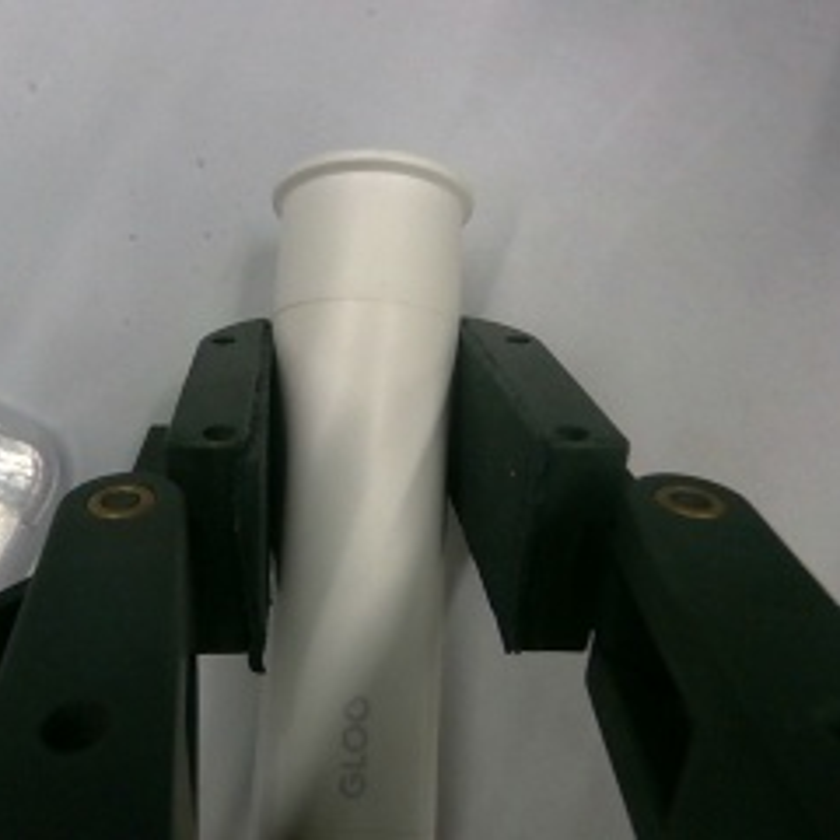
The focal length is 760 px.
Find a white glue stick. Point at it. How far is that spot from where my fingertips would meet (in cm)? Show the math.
Where the fingertips would meet: pixel (345, 387), depth ≈ 10.8 cm
White glue stick: pixel (365, 456), depth ≈ 8.0 cm
Forward = object depth - fingertip depth = 8.0 - 10.8 = -2.8 cm
Right of the fingertips ≈ 0.1 cm
Down from the fingertips ≈ 0.8 cm
Total distance = √(forward² + right² + down²) = √((-2.8)² + 0.1² + 0.8²) = 2.9 cm
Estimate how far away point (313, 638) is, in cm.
7.6
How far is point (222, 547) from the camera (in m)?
0.072
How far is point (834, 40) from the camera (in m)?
0.121
